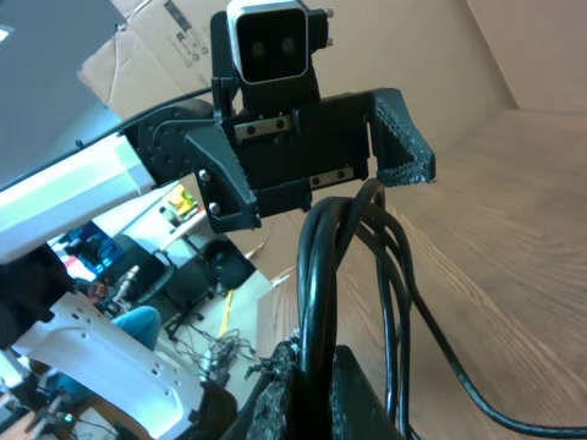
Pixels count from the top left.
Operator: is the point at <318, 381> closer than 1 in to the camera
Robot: no
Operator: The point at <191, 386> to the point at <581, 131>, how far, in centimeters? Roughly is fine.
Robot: 75 cm
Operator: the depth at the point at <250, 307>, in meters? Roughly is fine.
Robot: 3.18 m
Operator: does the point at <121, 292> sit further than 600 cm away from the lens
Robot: no
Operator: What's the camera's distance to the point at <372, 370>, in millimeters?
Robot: 568 mm
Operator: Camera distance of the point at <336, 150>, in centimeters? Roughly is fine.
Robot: 28 cm
